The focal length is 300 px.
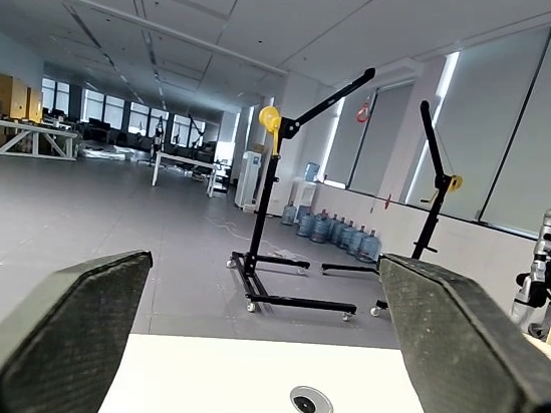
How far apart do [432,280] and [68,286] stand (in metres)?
0.080

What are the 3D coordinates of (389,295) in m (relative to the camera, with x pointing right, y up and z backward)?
(0.035, -0.027, -0.091)

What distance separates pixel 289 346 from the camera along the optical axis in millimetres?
483

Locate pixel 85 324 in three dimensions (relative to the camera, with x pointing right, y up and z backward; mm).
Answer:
(-40, -25, -62)

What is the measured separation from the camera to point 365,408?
38.7cm

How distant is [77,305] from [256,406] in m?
0.359

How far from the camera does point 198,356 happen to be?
0.404 m

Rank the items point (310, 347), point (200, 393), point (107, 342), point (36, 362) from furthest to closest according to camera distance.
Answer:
point (310, 347)
point (200, 393)
point (107, 342)
point (36, 362)

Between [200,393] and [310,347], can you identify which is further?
[310,347]

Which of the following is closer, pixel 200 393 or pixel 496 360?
pixel 496 360

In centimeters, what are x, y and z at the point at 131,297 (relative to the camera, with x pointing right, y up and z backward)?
(-4.0, -2.6, -8.4)

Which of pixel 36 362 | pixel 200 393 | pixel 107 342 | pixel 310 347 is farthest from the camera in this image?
pixel 310 347

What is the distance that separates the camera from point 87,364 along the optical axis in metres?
0.062

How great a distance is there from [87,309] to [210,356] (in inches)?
15.68

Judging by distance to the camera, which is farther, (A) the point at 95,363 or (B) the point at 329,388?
(B) the point at 329,388

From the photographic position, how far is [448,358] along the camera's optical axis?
62mm

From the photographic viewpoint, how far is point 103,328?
6.8 centimetres

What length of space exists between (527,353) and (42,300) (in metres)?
0.089

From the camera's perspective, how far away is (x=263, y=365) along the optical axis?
1.378 feet

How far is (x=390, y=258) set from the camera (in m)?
0.093

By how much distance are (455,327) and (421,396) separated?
0.075 feet

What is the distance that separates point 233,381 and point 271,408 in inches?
2.33

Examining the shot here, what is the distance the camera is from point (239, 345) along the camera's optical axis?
1.476 feet
